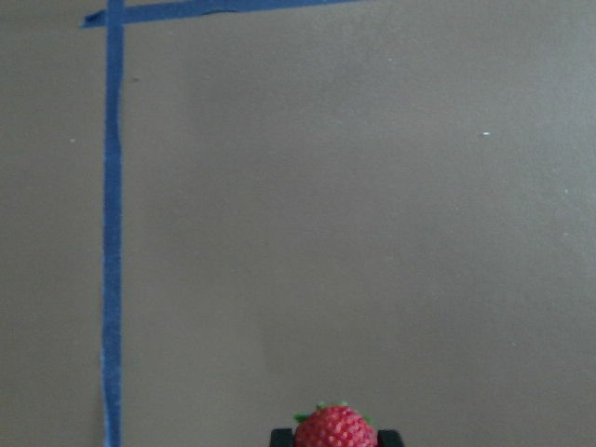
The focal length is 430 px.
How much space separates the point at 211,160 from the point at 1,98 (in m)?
0.144

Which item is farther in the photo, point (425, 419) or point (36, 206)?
point (36, 206)

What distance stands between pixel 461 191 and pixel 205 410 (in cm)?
17.4

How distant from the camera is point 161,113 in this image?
250 mm

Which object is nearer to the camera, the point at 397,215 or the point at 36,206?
the point at 397,215

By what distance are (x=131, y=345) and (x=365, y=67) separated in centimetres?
19.9

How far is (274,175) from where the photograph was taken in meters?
0.236

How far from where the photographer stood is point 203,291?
0.232 m

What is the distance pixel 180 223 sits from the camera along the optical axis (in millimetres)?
239

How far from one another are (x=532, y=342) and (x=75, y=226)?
0.249m

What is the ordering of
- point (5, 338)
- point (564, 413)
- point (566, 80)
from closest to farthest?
1. point (564, 413)
2. point (566, 80)
3. point (5, 338)

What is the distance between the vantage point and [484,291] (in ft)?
0.698

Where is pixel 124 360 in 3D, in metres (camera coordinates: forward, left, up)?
(0.232, 0.094, -0.075)

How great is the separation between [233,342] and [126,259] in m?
0.076

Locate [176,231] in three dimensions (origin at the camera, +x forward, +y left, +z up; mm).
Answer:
(239, 68, -5)

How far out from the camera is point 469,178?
0.222 m

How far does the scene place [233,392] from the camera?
8.74 inches

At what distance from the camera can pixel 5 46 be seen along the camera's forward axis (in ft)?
0.889

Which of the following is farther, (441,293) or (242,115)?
(242,115)

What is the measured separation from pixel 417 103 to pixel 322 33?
68mm

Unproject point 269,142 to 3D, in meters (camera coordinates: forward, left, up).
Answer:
(0.239, 0.016, 0.044)

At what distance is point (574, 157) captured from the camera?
21.6 cm

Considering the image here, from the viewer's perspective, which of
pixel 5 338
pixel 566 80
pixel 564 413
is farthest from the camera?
pixel 5 338
